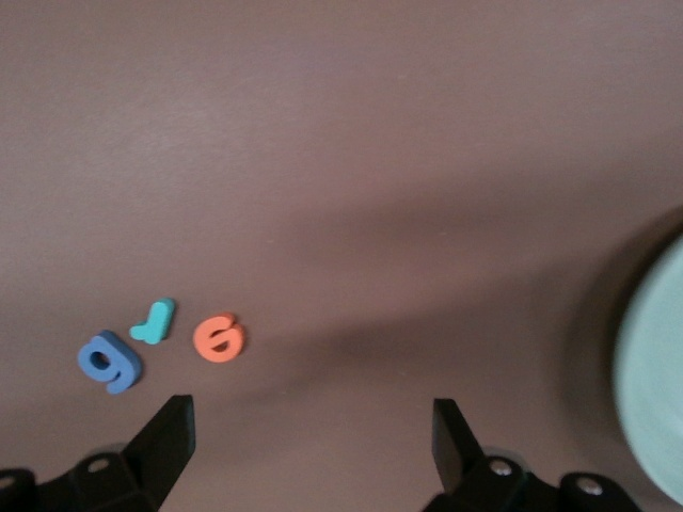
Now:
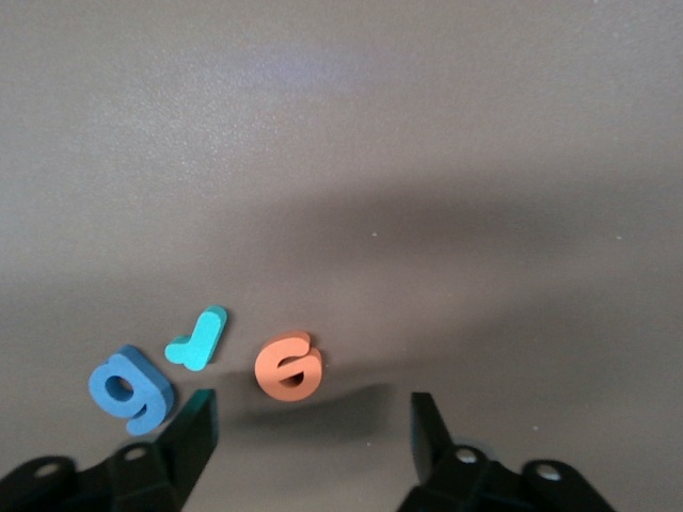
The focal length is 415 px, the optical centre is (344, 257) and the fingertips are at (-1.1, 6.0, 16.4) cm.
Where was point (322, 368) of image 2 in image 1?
[243, 337]
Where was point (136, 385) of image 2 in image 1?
[111, 357]
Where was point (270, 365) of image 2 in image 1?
[204, 336]
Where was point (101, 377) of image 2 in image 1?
[87, 353]
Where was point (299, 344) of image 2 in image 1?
[224, 321]
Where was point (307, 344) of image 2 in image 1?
[230, 321]
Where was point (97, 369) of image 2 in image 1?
[83, 347]
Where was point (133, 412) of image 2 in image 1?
[111, 377]
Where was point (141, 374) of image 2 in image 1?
[114, 350]
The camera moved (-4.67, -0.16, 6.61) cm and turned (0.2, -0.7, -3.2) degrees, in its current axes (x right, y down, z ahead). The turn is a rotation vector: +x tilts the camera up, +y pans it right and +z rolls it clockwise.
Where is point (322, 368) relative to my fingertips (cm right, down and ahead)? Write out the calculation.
Same point in image 1: (243, 337)
Lens distortion: small
Corrected for the turn = (243, 337) rotated by (-0.2, 0.7, 3.2) degrees = (244, 333)
Shift in x = 244 - 322 = -78 px
Pixels from centre = 244 - 344 = -100 px
Depth = (focal length * move right - pixels from centre * move ahead) / shift = (415 * (-4.67) - (-100) * 6.61) / (-78) = (-1938.05 - (-661)) / (-78) = -1277.05 / (-78) = 16.4 cm
Right of the camera = (x - centre x) * depth / focal length = (322 - 344) * 16.4 / 415 = -0.9 cm
Down from the camera = (y - centre y) * depth / focal length = (368 - 257) * 16.4 / 415 = 4.4 cm
From the fingertips = (right, down, depth) - fingertips = (-0.9, 4.4, 16.4) - (-1.1, 6.0, 16.4) = (0.2, -1.6, 0.0) cm
Would the fingertips close on that exact spot? maybe
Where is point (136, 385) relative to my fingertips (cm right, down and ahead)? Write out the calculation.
Same point in image 1: (111, 357)
Lens distortion: small
Corrected for the turn = (111, 357) rotated by (-0.2, 0.7, 3.2) degrees = (112, 345)
Shift in y = 345 - 385 = -40 px
Pixels from centre = 345 - 257 = 88 px
Depth = (focal length * move down - pixels from centre * move ahead) / shift = (415 * (-0.16) - 88 * 6.61) / (-40) = (-66.4 - 581.68) / (-40) = -648.08 / (-40) = 16.2 cm
Right of the camera = (x - centre x) * depth / focal length = (136 - 344) * 16.2 / 415 = -8.1 cm
Down from the camera = (y - centre y) * depth / focal length = (385 - 257) * 16.2 / 415 = 5.0 cm
From the fingertips = (right, down, depth) - fingertips = (-8.1, 5.0, 16.2) - (-1.1, 6.0, 16.4) = (-7.0, -1.0, -0.2) cm
Would the fingertips close on that exact spot? no
